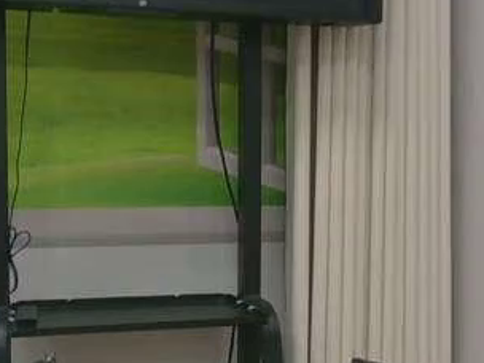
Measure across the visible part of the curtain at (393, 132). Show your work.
True size: about 36.9 cm
Opposite edges: (288, 132), (451, 132)
Size in pixels = 451 - 288 = 163 px
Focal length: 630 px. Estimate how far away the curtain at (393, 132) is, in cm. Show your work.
Distance from the camera = focal length * true size / size in pixels = 630 * 36.9 / 163 = 142.6 cm
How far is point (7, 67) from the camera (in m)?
1.203
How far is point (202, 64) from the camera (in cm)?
140.4
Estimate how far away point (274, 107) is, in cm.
142.8
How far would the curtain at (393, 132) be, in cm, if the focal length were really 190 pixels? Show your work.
Distance from the camera = focal length * true size / size in pixels = 190 * 36.9 / 163 = 43.0 cm
